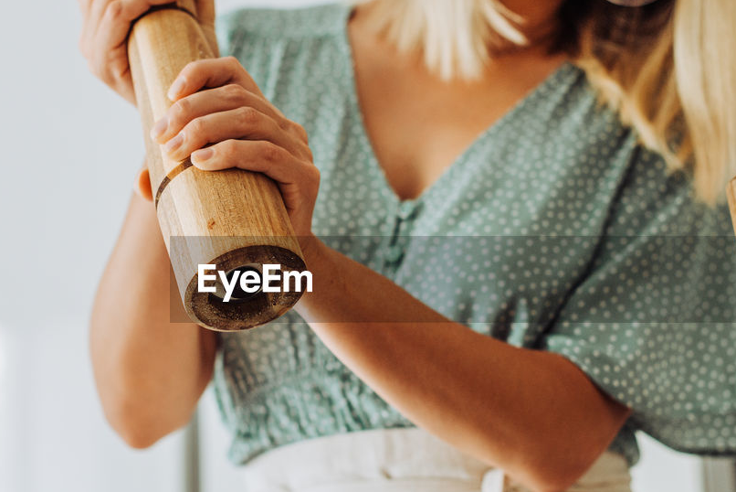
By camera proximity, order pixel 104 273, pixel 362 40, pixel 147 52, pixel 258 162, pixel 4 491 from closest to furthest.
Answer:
1. pixel 258 162
2. pixel 147 52
3. pixel 104 273
4. pixel 362 40
5. pixel 4 491

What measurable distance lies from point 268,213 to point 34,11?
1745 millimetres

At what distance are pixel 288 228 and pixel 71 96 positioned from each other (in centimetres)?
166

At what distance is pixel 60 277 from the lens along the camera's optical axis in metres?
1.87

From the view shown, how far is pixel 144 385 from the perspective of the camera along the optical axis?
2.53 feet

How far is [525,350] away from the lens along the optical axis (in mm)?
729

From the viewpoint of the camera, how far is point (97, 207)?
6.21 ft

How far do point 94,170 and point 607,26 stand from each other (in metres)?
1.16

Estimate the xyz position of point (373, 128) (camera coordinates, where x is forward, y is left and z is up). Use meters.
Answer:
(0.93, 0.00, 0.10)

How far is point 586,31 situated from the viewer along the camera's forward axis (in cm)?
97

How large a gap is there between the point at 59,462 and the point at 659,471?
977mm

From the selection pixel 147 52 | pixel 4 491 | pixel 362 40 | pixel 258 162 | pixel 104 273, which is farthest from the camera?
pixel 4 491

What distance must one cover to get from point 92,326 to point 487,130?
368 mm

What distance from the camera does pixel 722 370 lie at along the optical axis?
2.60 feet

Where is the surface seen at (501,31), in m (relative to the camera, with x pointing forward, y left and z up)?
(0.92, -0.11, 0.18)

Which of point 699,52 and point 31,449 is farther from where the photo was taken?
point 31,449

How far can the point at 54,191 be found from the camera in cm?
190

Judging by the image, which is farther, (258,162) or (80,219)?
(80,219)

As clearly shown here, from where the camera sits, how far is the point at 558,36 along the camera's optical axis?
39.2 inches

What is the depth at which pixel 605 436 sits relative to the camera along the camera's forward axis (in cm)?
77

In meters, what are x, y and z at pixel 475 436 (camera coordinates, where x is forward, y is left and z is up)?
(0.67, -0.07, -0.12)

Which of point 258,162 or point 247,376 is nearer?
point 258,162

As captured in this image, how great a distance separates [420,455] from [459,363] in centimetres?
13
